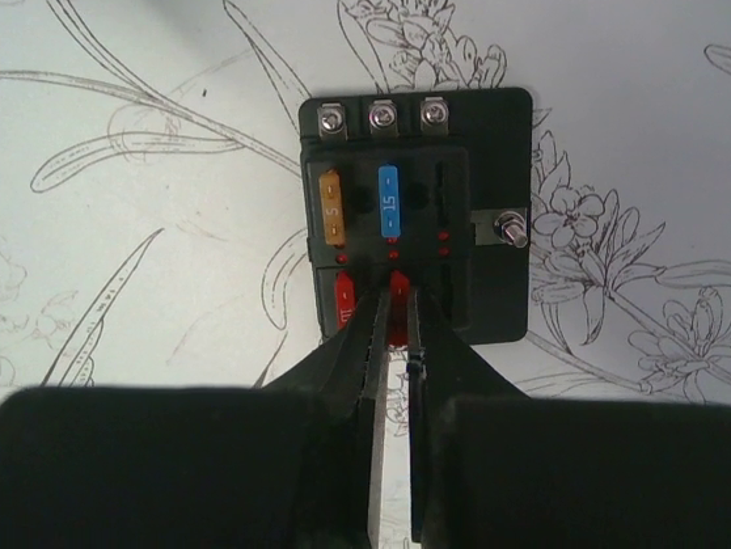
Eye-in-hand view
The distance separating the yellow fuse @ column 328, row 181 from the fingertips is four centimetres.
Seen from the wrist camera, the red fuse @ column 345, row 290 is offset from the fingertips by one centimetre left.
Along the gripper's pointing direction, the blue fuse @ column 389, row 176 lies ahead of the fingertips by two centimetres.
